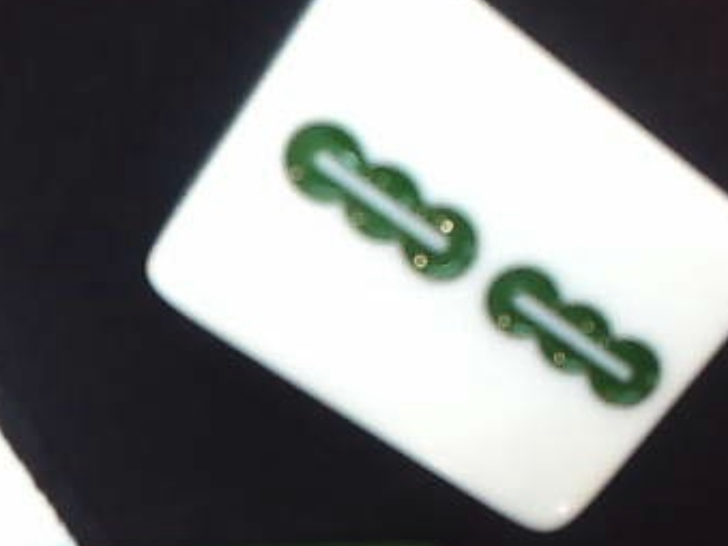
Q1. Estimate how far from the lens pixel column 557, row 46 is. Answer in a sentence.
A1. From the lens, pixel column 557, row 46 is about 0.099 meters away.

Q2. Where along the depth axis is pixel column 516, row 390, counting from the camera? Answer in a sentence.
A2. In camera coordinates, pixel column 516, row 390 has a depth of 0.083 meters.

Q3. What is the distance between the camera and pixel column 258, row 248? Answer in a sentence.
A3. Pixel column 258, row 248 is at a depth of 0.078 meters.

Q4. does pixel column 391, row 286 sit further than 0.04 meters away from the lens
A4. yes

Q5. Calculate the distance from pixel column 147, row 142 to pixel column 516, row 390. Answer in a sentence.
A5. Measured in 3D, the distance from pixel column 147, row 142 to pixel column 516, row 390 is 0.044 meters.

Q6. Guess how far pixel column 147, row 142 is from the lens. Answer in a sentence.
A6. The distance from the camera to pixel column 147, row 142 comes out to 0.097 meters.

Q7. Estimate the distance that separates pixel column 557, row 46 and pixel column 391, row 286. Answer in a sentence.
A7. Going straight from pixel column 557, row 46 to pixel column 391, row 286 covers 0.035 meters.

